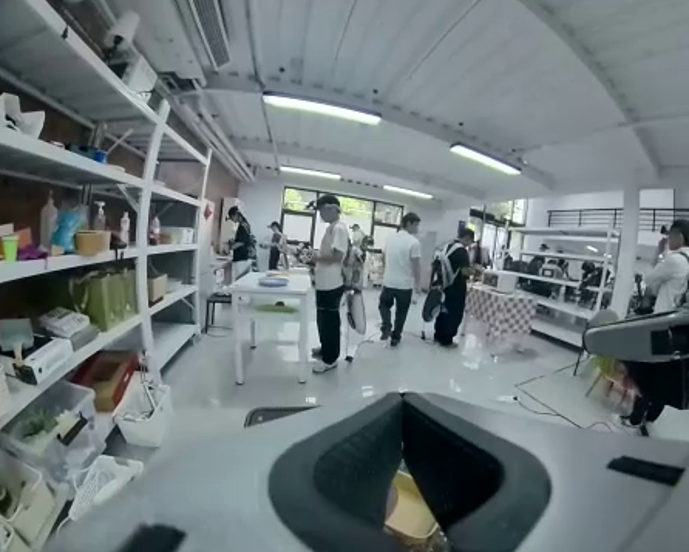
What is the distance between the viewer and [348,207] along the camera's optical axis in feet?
16.484

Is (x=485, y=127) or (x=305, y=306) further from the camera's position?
(x=485, y=127)

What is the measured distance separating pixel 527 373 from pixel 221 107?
5.224 metres

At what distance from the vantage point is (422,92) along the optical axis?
2.083 metres

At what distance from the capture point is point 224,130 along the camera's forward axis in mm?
3735

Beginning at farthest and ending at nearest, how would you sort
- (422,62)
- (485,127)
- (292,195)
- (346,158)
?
(292,195) → (346,158) → (485,127) → (422,62)

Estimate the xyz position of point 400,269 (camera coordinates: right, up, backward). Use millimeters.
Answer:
(598, 68, -2448)

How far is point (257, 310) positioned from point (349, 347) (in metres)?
1.198

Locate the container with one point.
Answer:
(405, 503)

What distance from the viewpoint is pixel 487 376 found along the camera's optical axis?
1.915 m

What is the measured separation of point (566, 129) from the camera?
171.3 cm

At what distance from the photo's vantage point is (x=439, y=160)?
3.792 metres

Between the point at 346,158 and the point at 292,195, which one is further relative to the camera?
the point at 292,195

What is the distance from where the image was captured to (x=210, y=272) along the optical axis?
2.988 metres

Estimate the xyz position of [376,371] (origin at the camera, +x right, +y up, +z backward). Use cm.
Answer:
(27.6, -90.9, -210.1)

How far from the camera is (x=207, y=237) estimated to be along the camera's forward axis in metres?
2.700

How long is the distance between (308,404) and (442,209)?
15.950ft

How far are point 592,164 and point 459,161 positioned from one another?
7.366ft
